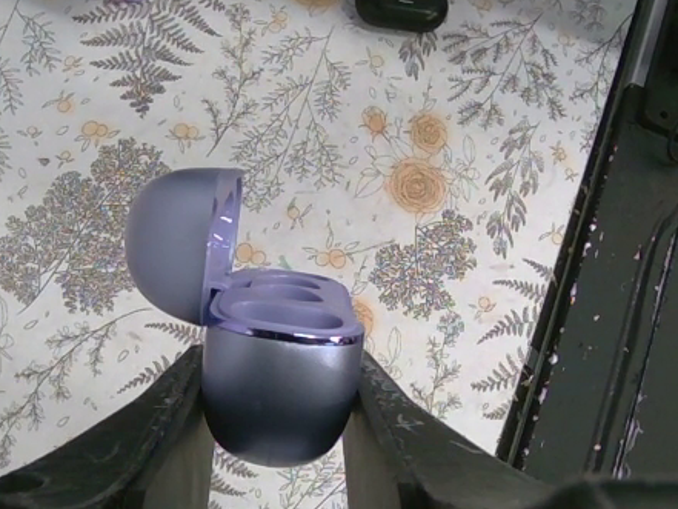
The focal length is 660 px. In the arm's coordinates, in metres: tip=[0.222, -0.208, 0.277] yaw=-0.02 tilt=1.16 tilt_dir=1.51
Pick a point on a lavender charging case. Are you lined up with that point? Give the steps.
Lavender charging case: at (282, 348)
Where the gripper would land, going straight down: (277, 362)
Error right in the picture ≈ -0.003 m
Error up in the picture ≈ -0.005 m (measured parallel to the ground, though from here the point appears above the landing spot)
Picture right, in the arm's axes = (cos(yaw), sin(yaw)) = (cos(-0.02), sin(-0.02)) = (1.000, -0.020)
Picture up, in the arm's axes = (-sin(yaw), cos(yaw)) = (0.020, 1.000)
Move = error right · picture right + error up · picture up = -0.003 · (1.000, -0.020) + (-0.005) · (0.020, 1.000) = (-0.003, -0.005) m
Target = tip + move = (0.222, -0.208) + (-0.003, -0.005) = (0.219, -0.213) m
Length of the move = √((-0.003)² + (-0.005)²) = 0.006 m
Lined up (within 0.02 m)? 0.006 < 0.02, so yes
